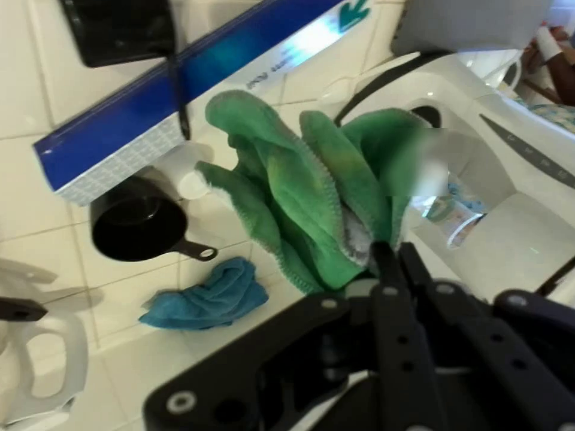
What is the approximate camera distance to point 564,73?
261.2 cm

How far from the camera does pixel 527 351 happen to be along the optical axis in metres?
0.09

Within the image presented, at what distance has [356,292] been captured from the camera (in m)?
0.15

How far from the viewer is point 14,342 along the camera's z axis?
488 mm

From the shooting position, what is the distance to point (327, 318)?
11.2 cm

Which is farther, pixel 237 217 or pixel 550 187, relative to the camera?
pixel 237 217

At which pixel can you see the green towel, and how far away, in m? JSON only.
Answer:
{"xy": [302, 197], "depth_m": 0.165}

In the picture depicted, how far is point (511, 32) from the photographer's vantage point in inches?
25.38

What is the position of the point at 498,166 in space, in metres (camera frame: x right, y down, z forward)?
(0.258, -0.060, 0.523)

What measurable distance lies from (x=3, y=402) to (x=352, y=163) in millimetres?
522

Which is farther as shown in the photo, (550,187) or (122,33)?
(550,187)

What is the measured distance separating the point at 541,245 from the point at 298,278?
0.38 metres

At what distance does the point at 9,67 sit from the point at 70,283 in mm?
268

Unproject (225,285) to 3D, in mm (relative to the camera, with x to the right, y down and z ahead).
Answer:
(-91, 103, 656)

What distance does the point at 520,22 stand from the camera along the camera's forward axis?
2.098 feet

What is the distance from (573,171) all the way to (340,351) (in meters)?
0.42

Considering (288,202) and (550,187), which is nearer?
(288,202)

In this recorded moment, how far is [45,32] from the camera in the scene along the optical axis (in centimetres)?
33.6
